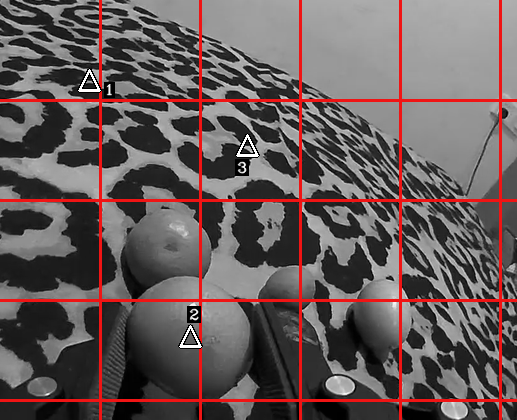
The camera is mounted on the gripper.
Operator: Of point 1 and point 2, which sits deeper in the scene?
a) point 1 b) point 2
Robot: a
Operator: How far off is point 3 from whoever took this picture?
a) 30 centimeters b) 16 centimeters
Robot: a
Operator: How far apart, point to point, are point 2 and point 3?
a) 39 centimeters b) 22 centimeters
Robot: b
